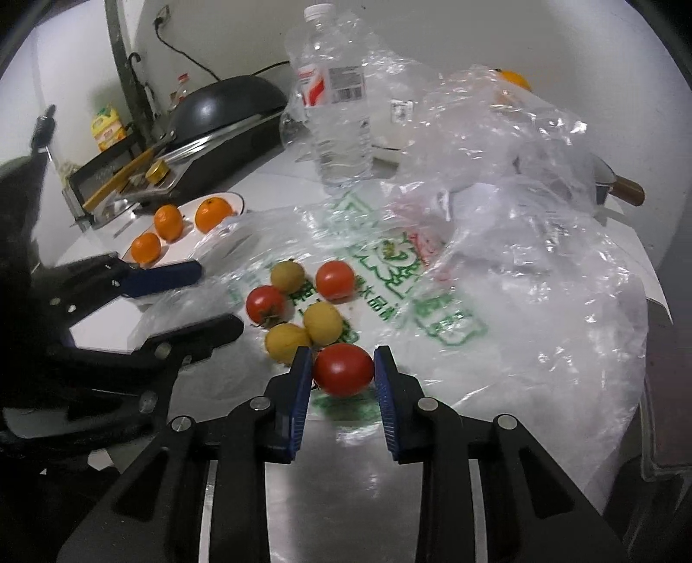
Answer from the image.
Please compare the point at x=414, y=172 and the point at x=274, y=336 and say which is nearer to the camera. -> the point at x=274, y=336
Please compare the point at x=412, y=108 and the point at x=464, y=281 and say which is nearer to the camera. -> the point at x=464, y=281
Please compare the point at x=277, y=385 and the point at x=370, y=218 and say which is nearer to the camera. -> the point at x=277, y=385
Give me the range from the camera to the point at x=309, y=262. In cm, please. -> 21.8 centimeters
